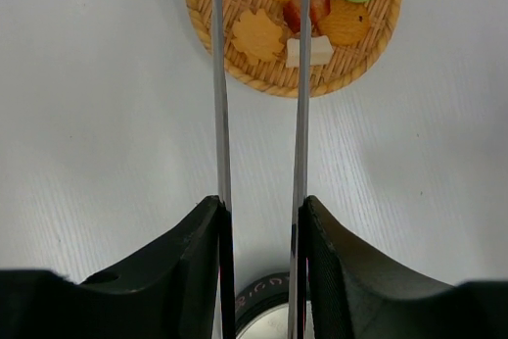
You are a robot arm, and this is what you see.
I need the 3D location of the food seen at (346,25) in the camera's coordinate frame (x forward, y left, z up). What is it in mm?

(315, -72, 108)

